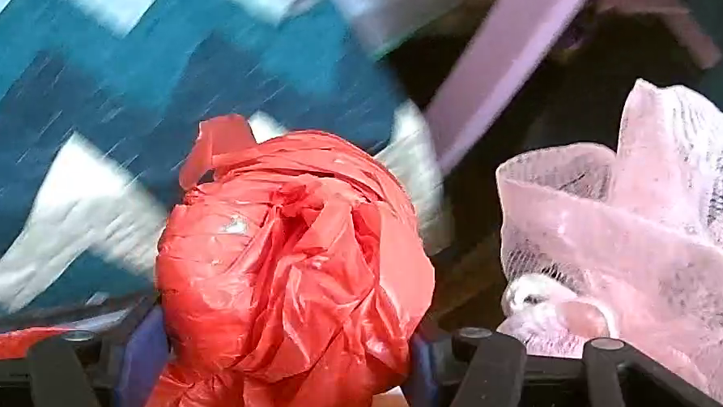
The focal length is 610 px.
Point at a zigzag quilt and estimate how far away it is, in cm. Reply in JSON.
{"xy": [0, 124], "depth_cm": 42.3}
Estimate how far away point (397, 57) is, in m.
0.800
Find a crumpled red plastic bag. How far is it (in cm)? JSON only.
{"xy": [291, 262], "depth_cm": 12.2}
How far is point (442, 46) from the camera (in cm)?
88.4
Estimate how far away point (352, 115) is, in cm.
52.4
